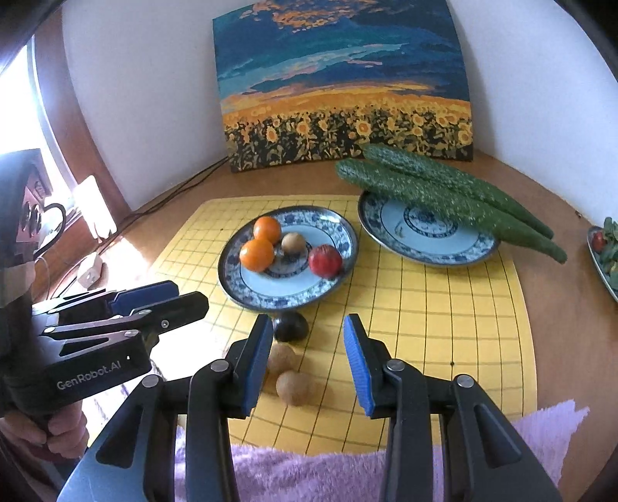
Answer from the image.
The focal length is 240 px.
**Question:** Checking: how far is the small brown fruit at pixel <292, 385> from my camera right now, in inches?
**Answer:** 5.6 inches

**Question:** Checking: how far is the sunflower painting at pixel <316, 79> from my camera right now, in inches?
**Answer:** 13.3 inches

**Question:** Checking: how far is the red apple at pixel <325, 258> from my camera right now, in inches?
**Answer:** 7.9 inches

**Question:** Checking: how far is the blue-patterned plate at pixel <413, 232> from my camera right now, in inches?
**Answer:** 9.4 inches

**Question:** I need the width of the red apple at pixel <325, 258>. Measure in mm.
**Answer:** 31 millimetres

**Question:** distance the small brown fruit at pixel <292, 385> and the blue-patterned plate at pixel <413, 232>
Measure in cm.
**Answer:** 19.3 centimetres

